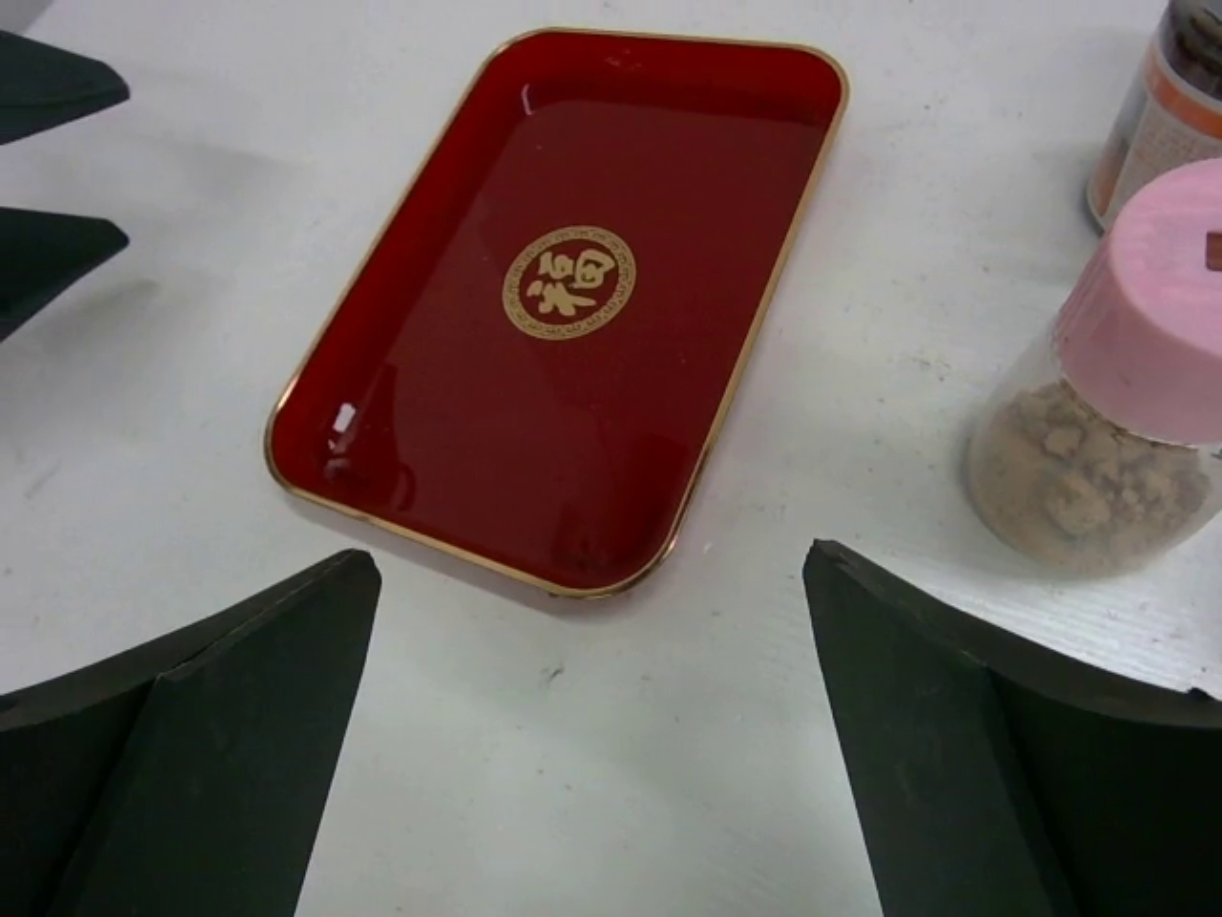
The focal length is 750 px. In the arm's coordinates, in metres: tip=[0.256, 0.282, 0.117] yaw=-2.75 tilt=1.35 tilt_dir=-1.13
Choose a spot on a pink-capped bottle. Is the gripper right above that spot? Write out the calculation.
Pink-capped bottle: at (1096, 440)
Spot straight below the gripper: (676, 666)
Error right in the image: about 0.110 m
Error up in the image: about 0.030 m
Image right, in the arm's axes = (cos(yaw), sin(yaw)) = (cos(-2.75), sin(-2.75)) = (-0.924, -0.382)
Image up, in the arm's axes = (-sin(yaw), cos(yaw)) = (0.382, -0.924)
Move = error right * image right + error up * image up = 0.110 * (-0.924, -0.382) + 0.030 * (0.382, -0.924) = (-0.090, -0.070) m
Goal = tip + move = (0.256, 0.282) + (-0.090, -0.070) = (0.166, 0.212) m
Distance to move = sqrt((-0.090)^2 + (-0.070)^2) = 0.114 m
Lined up (within 0.02 m)? 0.114 >= 0.02, so no
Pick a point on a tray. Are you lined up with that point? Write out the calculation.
Tray: at (510, 392)
Spot straight below the gripper: (676, 666)
Error right in the image: about -0.057 m
Error up in the image: about 0.107 m
Image right, in the arm's axes = (cos(yaw), sin(yaw)) = (cos(-2.75), sin(-2.75)) = (-0.924, -0.382)
Image up, in the arm's axes = (-sin(yaw), cos(yaw)) = (0.382, -0.924)
Move = error right * image right + error up * image up = -0.057 * (-0.924, -0.382) + 0.107 * (0.382, -0.924) = (0.094, -0.077) m
Goal = tip + move = (0.256, 0.282) + (0.094, -0.077) = (0.350, 0.205) m
Distance to move = sqrt(0.094^2 + (-0.077)^2) = 0.122 m
Lined up (within 0.02 m)? 0.122 >= 0.02, so no
